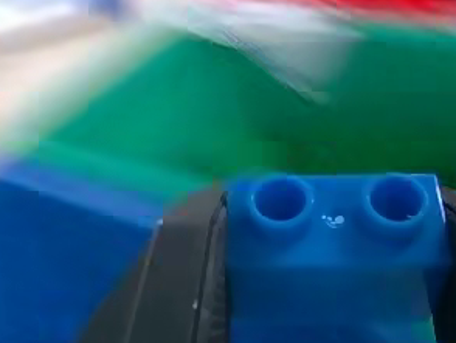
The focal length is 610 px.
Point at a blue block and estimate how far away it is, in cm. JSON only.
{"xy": [337, 250], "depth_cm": 8.6}
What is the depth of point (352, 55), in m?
0.24
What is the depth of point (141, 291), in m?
0.07
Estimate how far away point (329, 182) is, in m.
0.09
